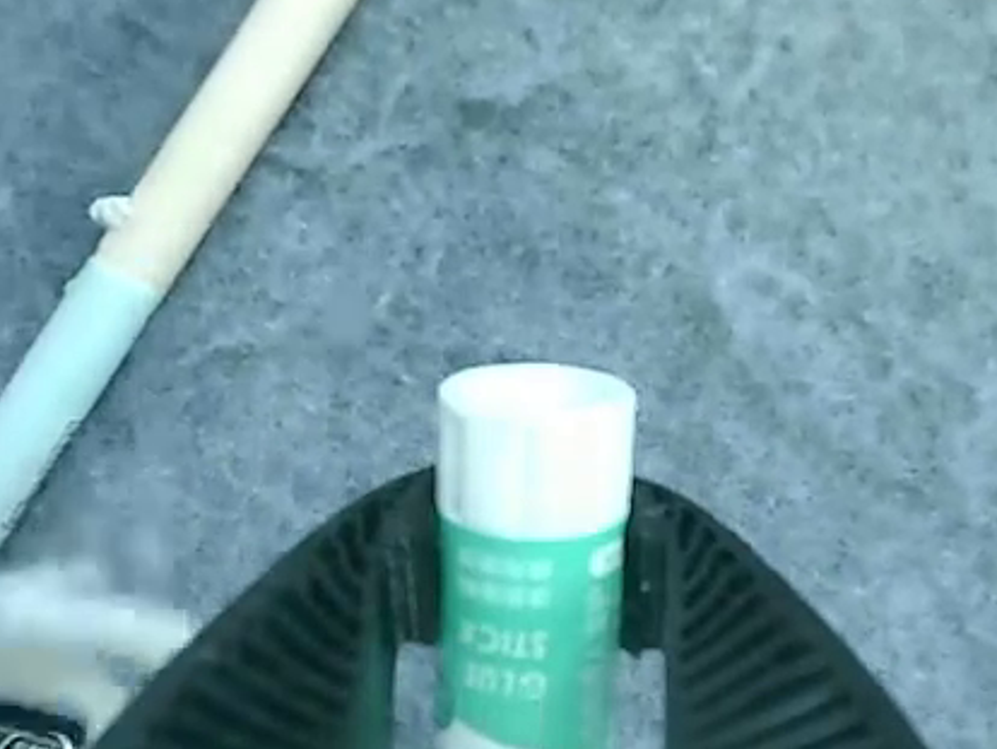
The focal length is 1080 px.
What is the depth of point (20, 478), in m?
0.166
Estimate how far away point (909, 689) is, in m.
0.174
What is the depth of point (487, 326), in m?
0.174
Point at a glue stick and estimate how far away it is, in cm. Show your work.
Pixel: (531, 639)
Opposite edges: (441, 621), (620, 624)
Size in pixels = √((620 − 441)² + (624 − 621)²) = 179 px
True size ≈ 1.9 cm
Depth = focal length × true size / size in pixels = 1080 × 1.9 / 179 = 11.5 cm
